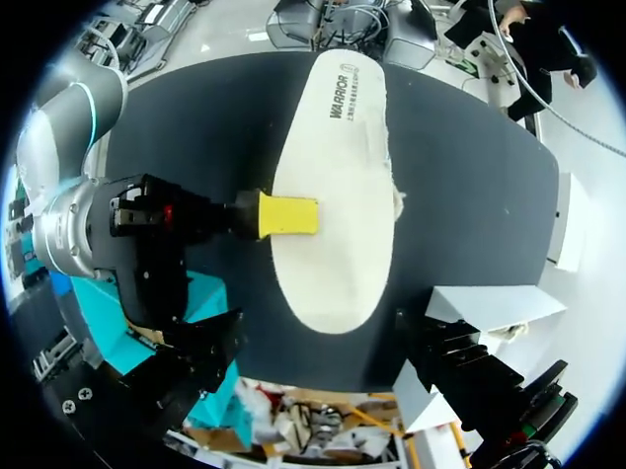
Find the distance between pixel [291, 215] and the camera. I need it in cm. 12.2cm
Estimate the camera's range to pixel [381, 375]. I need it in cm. 37.6cm
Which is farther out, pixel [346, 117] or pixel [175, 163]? pixel [175, 163]
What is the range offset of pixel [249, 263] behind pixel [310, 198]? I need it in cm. 20.3cm
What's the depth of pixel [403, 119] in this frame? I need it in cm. 26.6cm
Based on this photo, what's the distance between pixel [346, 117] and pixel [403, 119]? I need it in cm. 19.3cm
